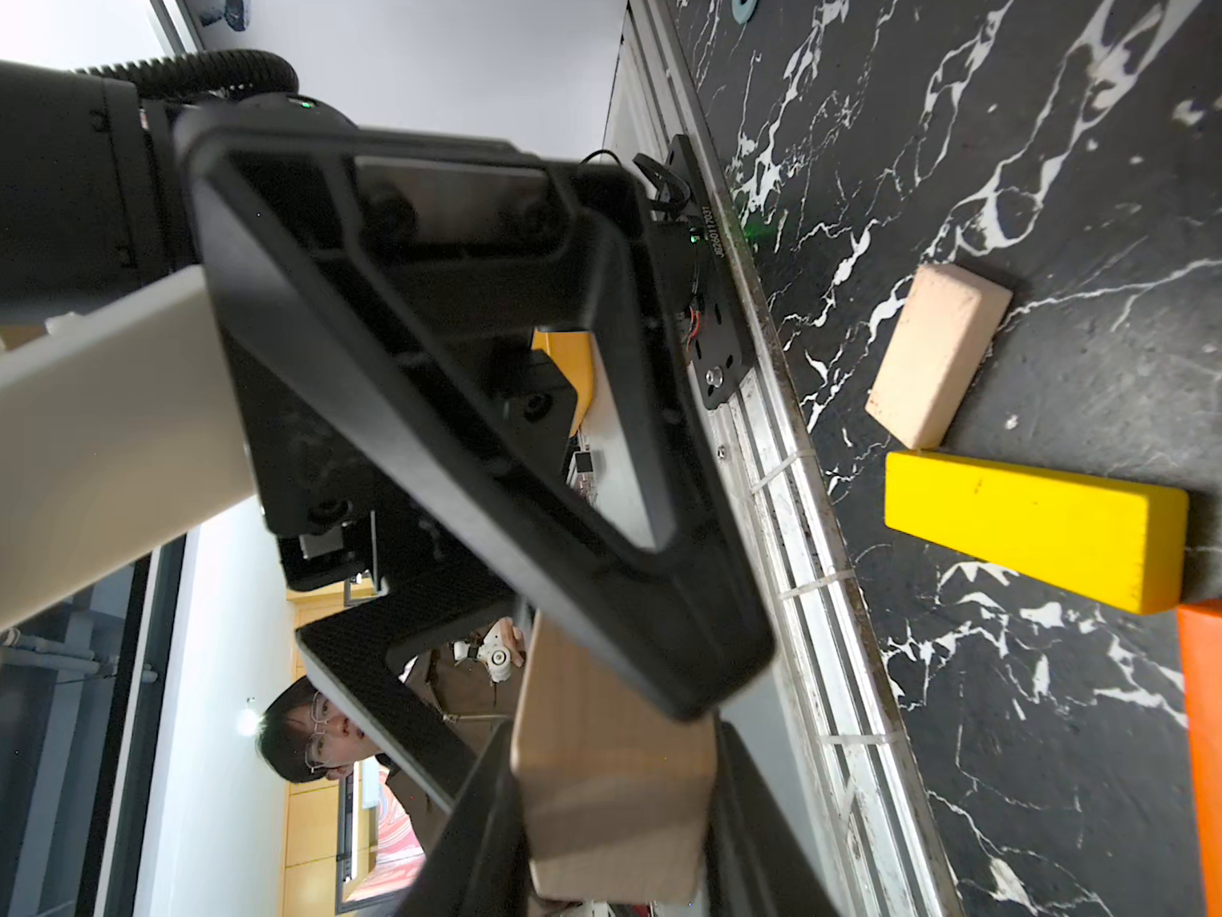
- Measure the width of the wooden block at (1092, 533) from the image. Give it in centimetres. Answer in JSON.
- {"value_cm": 3.1}
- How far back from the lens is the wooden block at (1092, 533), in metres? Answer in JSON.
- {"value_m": 0.148}
